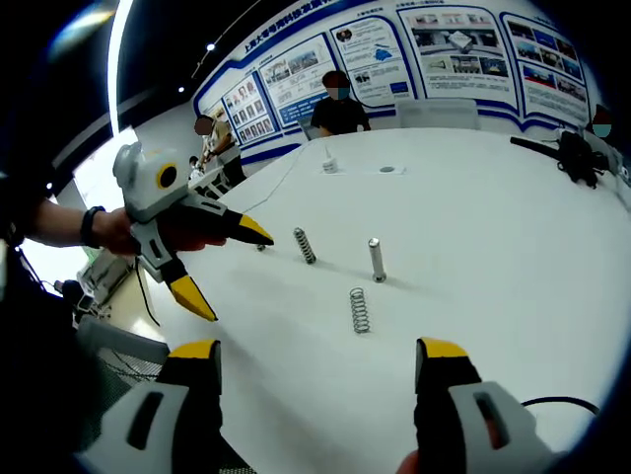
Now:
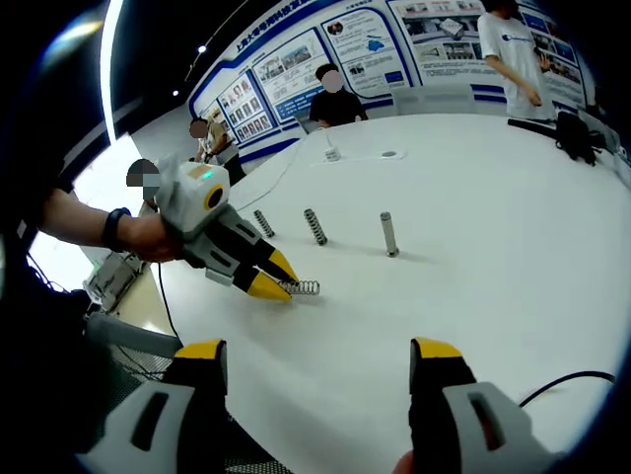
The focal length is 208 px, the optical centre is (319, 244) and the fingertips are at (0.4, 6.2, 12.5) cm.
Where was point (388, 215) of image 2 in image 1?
[377, 243]
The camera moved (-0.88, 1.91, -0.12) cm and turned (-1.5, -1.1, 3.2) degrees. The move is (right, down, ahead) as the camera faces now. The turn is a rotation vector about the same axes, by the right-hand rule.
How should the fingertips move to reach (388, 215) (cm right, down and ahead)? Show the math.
In image 1: (377, 243)
Lens distortion: small
Without the rotation = (377, 243) rotated by (1.5, 1.1, -3.2) degrees = (381, 234)
Disparity in y = 234 − 215 = 19 px
Pixels from centre = 234 − 244 = -10 px
Depth = (focal length × move down − pixels from centre × move ahead) / disparity = (208 × 1.91 − (-10) × (-0.12)) / 19 = (397.28 − 1.2) / 19 = 396.08 / 19 = 20.8 cm
Right of the camera ≈ 7.3 cm
Down from the camera ≈ -3.0 cm
From the fingertips = (right, down, depth) − fingertips = (7.3, -3.0, 20.8) − (0.4, 6.2, 12.5) = (6.9, -9.2, 8.3) cm
Is that point where the fingertips would close? no
